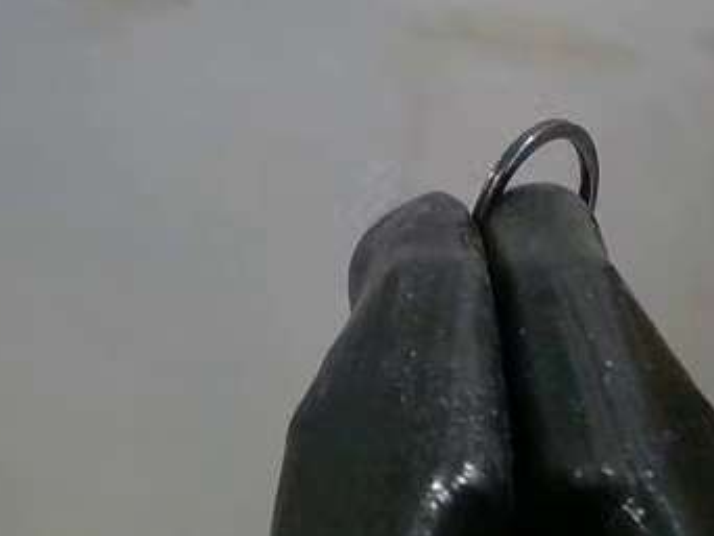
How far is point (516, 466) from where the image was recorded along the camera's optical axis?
64 mm

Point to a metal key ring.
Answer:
(545, 151)

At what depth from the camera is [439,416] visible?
0.197ft

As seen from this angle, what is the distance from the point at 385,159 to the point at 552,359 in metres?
0.600

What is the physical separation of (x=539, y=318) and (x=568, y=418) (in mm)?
11

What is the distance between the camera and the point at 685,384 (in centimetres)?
6.7

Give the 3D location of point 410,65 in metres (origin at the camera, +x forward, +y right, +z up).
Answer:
(0.628, 0.040, 0.153)

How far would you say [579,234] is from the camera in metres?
0.084

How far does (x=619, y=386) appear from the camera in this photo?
0.064 metres

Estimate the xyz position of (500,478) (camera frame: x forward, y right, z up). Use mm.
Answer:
(59, 10, -14)

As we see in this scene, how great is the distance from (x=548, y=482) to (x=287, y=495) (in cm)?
1.8

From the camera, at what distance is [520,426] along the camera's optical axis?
0.065 meters

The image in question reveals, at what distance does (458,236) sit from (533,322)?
0.56 inches

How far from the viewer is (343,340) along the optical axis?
72mm

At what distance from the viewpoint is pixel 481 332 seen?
6.9cm
